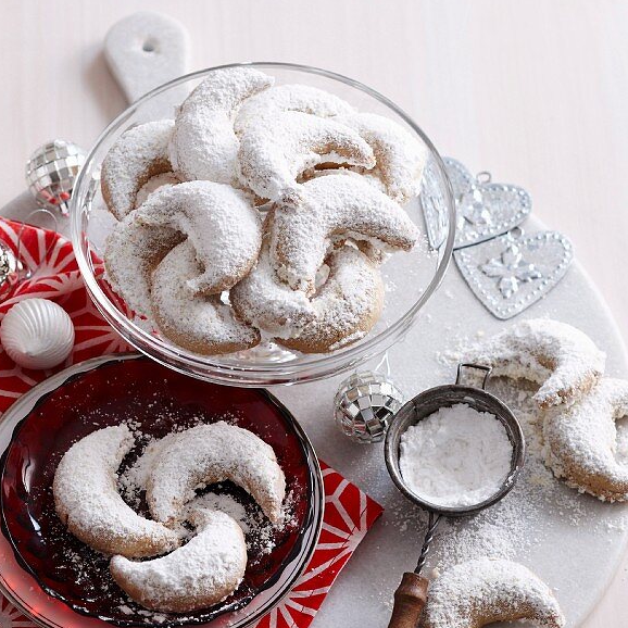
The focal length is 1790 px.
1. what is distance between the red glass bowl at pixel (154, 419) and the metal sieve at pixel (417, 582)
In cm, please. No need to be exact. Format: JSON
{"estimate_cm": 17}
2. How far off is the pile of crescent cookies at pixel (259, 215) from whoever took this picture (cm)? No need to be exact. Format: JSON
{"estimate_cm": 91}
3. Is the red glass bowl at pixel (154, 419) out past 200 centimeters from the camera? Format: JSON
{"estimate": false}
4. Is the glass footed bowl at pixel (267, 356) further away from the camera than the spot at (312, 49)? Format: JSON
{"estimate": false}
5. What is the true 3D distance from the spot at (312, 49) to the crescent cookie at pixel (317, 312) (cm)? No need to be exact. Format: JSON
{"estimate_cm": 32}
